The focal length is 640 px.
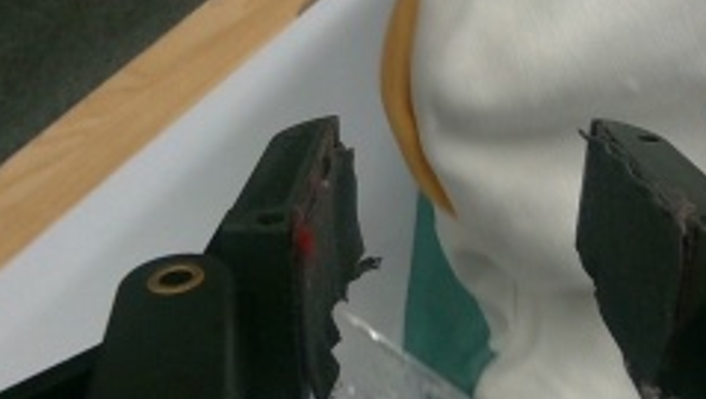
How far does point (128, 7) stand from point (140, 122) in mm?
1155

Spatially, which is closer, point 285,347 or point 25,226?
point 285,347

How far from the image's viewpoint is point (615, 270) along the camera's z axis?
0.295ft

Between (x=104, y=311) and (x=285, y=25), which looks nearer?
(x=104, y=311)

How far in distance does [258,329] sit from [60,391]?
0.85 inches

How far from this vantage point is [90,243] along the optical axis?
0.32m

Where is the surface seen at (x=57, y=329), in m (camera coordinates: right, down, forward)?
(-0.131, 0.057, 0.303)

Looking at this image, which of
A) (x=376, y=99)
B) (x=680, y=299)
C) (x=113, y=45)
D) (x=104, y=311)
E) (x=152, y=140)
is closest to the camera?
(x=680, y=299)

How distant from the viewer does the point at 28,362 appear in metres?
0.30

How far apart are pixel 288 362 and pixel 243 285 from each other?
11 mm

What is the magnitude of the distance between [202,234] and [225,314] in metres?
0.25

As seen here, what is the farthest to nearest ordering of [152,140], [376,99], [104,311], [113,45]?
[113,45]
[152,140]
[376,99]
[104,311]

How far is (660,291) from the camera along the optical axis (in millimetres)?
77

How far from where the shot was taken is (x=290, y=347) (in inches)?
3.14

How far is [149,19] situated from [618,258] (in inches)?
56.45

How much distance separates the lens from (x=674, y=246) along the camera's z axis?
0.241 ft

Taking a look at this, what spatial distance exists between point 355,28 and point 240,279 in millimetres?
309

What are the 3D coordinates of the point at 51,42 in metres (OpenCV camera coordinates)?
(-0.640, -0.336, 1.400)

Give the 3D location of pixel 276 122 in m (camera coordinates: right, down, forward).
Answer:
(-0.040, -0.041, 0.342)

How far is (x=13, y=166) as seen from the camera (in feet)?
1.27

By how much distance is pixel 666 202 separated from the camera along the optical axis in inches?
3.03

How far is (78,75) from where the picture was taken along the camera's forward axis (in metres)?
1.33

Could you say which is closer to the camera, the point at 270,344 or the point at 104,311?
the point at 270,344
